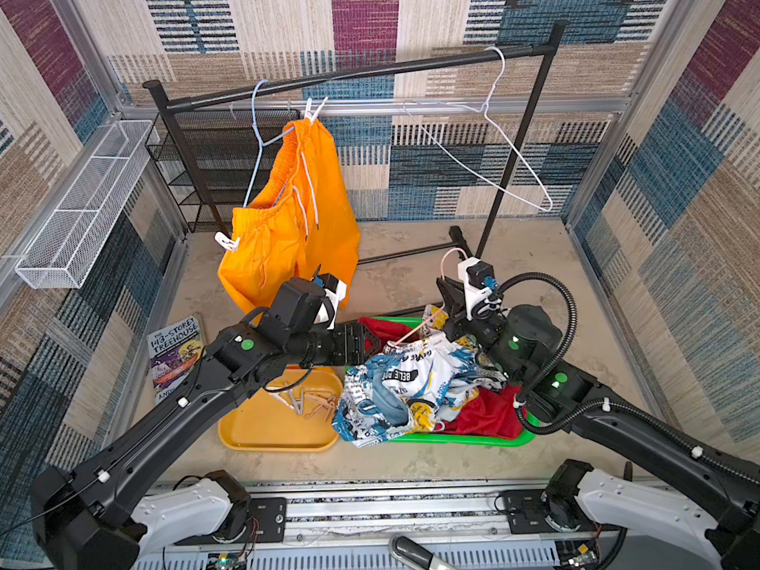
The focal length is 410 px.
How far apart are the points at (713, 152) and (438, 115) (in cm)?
55.2
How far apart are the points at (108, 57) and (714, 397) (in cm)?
140.1
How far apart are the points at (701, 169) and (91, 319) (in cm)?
125.9
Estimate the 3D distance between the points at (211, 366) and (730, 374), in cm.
88.6
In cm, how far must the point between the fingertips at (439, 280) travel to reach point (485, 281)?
14.4
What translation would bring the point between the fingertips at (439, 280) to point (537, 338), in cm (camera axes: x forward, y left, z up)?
-19.8, -8.8, -6.7
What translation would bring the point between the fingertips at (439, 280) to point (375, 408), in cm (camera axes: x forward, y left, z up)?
-1.2, 11.4, -22.3
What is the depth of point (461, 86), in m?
0.947
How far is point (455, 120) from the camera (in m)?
1.020
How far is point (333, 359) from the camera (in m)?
0.636
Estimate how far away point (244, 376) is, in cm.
48.4
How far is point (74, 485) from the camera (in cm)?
39.8
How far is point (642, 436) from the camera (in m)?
0.480
